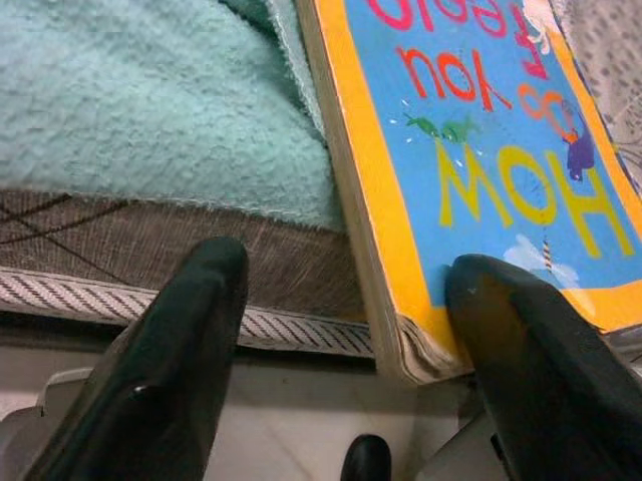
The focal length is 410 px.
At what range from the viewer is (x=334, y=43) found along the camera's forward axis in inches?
4.80

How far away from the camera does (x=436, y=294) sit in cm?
10.5

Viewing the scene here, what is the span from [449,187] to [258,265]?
6.5 cm

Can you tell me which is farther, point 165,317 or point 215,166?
point 215,166

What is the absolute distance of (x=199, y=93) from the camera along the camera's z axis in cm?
10.2

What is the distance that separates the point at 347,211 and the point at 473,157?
0.192 feet

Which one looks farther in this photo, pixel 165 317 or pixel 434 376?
pixel 434 376

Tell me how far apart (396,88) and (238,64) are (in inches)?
1.96

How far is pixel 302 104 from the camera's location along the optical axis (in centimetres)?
11.7

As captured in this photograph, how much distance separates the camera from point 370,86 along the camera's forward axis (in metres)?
0.123

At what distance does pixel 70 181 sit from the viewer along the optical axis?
9.2 cm

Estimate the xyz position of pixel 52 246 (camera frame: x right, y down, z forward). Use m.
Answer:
(-0.080, 0.001, 0.118)

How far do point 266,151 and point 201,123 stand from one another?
0.017m

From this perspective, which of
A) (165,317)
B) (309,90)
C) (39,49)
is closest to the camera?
(165,317)

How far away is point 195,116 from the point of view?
0.099 m

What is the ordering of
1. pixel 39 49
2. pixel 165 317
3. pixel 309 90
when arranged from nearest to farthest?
pixel 165 317
pixel 39 49
pixel 309 90

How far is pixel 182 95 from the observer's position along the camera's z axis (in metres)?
0.099

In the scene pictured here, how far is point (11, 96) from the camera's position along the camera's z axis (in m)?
0.084

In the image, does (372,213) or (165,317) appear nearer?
(165,317)

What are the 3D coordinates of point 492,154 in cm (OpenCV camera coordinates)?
(5.9, -3.1, 14.7)

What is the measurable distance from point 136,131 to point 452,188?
90 millimetres

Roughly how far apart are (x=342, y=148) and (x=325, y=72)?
2.5 cm

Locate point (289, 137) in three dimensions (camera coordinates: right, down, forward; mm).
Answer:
(-10, -28, 109)
